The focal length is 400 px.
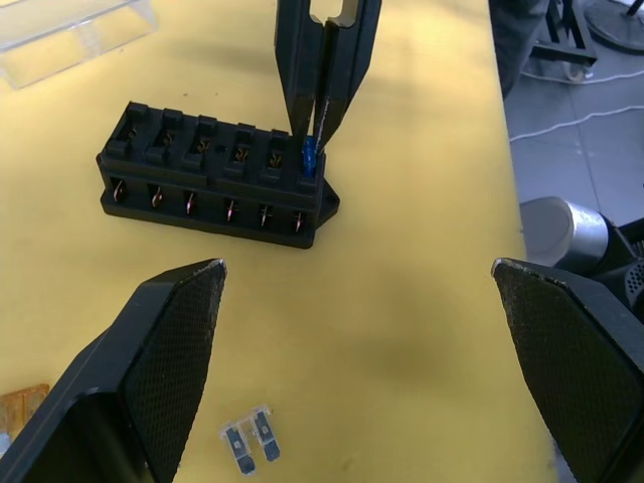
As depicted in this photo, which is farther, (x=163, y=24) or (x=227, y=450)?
(x=163, y=24)

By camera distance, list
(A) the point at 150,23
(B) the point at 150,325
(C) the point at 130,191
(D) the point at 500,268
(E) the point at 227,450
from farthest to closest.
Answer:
1. (A) the point at 150,23
2. (C) the point at 130,191
3. (E) the point at 227,450
4. (D) the point at 500,268
5. (B) the point at 150,325

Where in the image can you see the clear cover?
(69,35)

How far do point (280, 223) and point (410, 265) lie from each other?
0.061 metres

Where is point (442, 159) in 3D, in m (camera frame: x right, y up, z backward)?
(0.070, 0.041, -0.215)

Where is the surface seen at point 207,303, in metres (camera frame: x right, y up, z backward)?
(-0.025, -0.016, -0.089)

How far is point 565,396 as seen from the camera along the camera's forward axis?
7.2cm

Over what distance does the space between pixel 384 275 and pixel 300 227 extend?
0.042 metres

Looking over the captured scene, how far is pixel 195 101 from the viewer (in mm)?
215

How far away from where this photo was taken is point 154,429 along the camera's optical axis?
6.3cm

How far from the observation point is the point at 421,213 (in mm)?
192

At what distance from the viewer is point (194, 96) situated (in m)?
0.217

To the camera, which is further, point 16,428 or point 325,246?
point 325,246

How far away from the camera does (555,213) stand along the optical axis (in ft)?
1.272

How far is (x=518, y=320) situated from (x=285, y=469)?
0.091 meters

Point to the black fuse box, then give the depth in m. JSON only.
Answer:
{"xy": [216, 182], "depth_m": 0.161}

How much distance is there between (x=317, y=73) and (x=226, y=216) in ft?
0.233

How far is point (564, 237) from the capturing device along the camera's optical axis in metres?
0.366

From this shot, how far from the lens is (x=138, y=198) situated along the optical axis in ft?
0.563

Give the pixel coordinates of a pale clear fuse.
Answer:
(252, 443)
